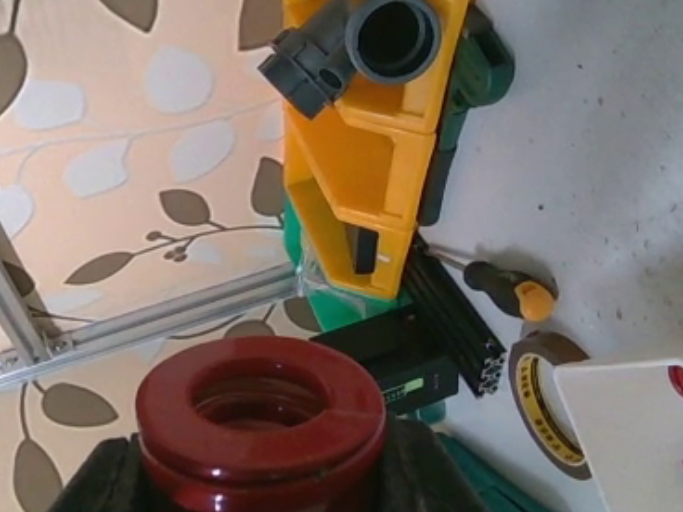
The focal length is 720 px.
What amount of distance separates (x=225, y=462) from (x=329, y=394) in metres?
0.021

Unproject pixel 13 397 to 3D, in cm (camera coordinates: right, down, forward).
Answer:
(-40.6, 17.7, 85.8)

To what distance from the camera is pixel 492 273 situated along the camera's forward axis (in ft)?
1.801

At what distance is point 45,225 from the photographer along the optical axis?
711mm

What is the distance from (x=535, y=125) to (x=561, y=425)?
227 millimetres

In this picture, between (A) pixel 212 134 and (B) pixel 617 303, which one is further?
(A) pixel 212 134

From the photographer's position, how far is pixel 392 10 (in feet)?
1.484

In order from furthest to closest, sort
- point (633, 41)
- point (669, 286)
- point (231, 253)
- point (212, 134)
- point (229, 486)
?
point (231, 253) > point (212, 134) > point (669, 286) > point (633, 41) > point (229, 486)

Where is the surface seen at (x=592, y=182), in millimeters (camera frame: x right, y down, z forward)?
(144, -43, 437)

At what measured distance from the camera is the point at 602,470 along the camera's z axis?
39.1 centimetres

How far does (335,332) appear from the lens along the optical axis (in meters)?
0.720

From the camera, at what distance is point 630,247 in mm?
427

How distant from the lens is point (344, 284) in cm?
73.2

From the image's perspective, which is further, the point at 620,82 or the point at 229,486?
the point at 620,82

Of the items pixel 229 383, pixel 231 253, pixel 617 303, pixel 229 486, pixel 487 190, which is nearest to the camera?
pixel 229 486

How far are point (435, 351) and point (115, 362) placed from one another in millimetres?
421

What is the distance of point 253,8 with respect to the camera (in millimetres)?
603

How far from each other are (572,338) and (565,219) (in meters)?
0.088

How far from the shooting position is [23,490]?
0.795 metres

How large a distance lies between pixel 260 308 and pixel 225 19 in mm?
436

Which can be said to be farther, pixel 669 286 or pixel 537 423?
pixel 537 423

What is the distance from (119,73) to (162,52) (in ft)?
0.135

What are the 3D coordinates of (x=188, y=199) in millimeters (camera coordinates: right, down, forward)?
(-167, -62, 769)
